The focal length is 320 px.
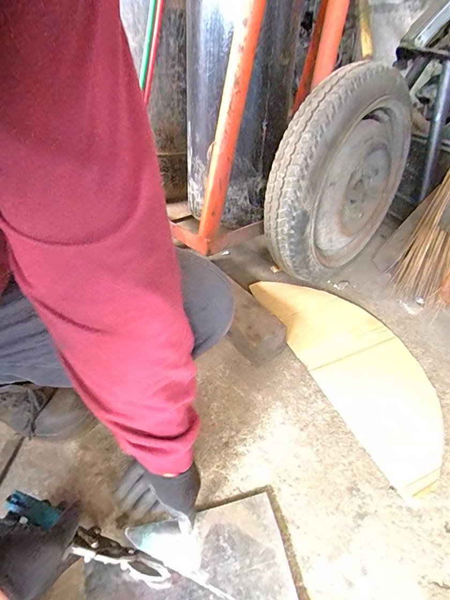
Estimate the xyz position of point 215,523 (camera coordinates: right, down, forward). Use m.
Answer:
(-0.015, 0.331, 0.476)

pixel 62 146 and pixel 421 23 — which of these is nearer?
pixel 62 146

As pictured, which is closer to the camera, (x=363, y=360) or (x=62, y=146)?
(x=62, y=146)

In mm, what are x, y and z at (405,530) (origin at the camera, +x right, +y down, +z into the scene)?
(263, 336, 468)

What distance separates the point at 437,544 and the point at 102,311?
558mm

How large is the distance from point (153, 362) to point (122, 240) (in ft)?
0.39

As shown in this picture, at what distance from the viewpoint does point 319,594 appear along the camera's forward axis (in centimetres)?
42.2

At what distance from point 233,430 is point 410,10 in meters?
1.85

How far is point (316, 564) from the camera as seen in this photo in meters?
0.45

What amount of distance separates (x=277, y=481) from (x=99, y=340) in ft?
1.34

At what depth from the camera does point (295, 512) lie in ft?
1.61

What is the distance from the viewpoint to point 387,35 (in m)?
1.43

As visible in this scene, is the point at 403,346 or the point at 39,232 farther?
the point at 403,346

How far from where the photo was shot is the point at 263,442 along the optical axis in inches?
22.58

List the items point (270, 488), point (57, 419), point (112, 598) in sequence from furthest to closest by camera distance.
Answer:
point (57, 419) → point (270, 488) → point (112, 598)

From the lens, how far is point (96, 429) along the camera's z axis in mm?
602

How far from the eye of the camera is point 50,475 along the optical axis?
54.4cm

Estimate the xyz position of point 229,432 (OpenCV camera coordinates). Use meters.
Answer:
(0.008, 0.241, 0.588)

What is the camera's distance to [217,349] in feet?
2.40

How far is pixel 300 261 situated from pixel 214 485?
481mm

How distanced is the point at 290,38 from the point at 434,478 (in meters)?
0.87

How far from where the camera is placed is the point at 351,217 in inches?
31.17

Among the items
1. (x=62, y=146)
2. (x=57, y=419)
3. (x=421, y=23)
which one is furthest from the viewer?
(x=421, y=23)
